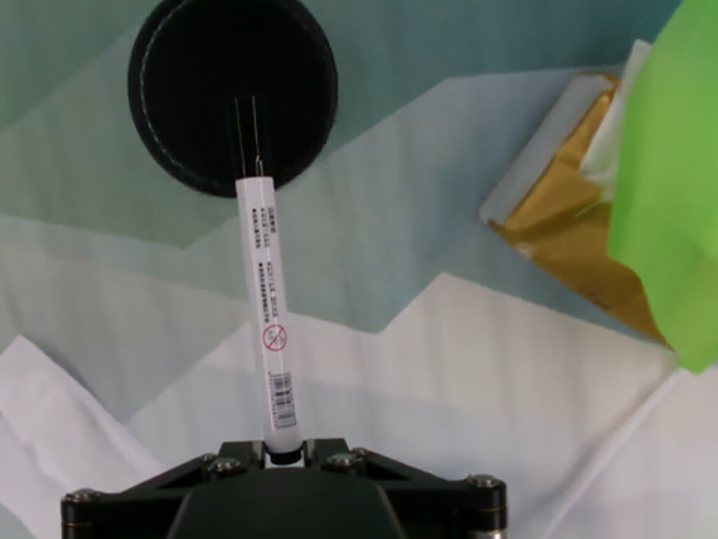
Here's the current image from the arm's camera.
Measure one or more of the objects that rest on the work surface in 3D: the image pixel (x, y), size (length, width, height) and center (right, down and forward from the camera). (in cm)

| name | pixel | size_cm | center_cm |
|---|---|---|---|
| white tissue | [600, 162] | [7.6, 1.8, 6.0] | [12.2, -7.9, 35.9] |

